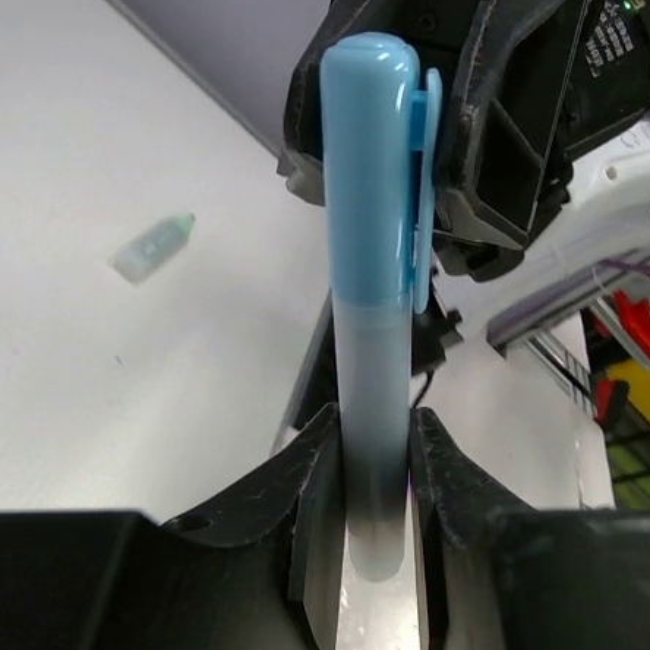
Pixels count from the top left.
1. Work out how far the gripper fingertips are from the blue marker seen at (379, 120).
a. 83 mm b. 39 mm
a
